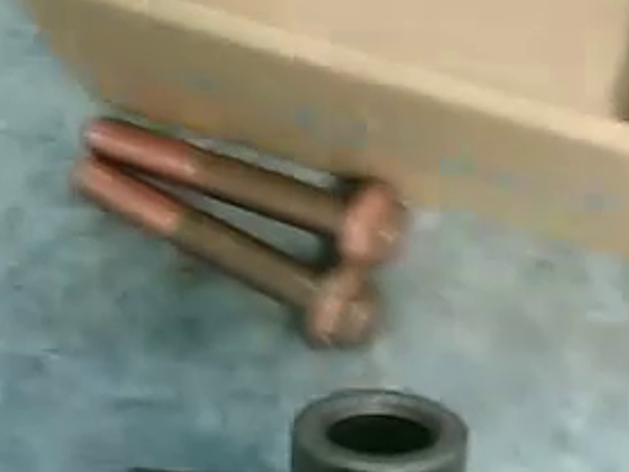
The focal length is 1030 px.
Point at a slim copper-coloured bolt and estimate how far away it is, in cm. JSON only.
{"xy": [365, 220], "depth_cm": 20.9}
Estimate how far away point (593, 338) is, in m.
0.22
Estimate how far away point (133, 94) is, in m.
0.22
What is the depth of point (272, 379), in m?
0.22
